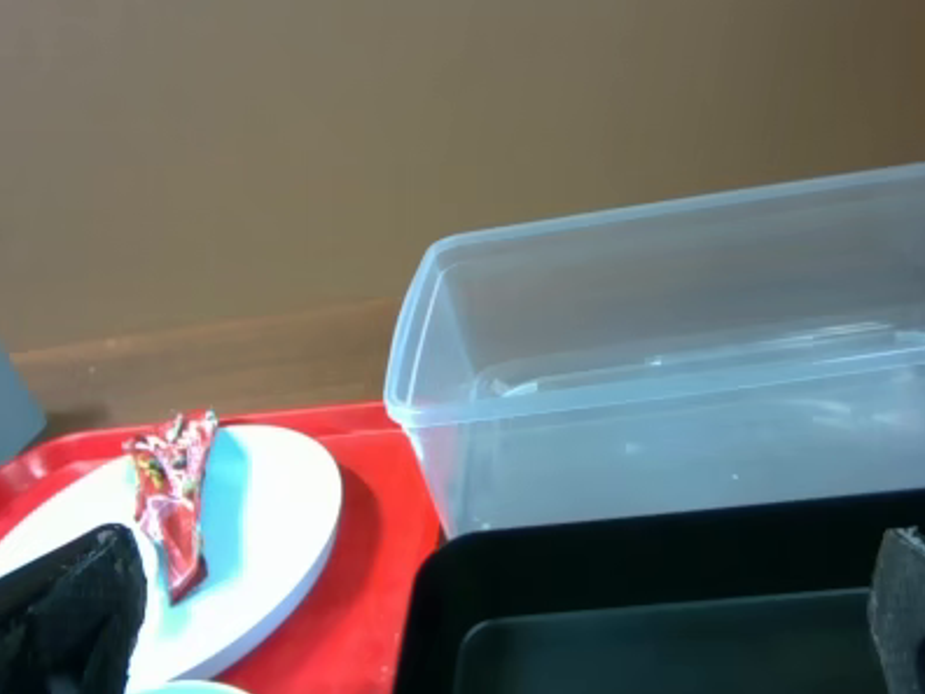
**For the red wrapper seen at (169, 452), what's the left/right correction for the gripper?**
It's 19.3 centimetres left.

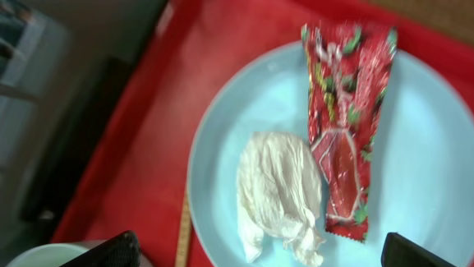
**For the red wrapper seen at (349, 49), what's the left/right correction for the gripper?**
It's 5.1 centimetres right.

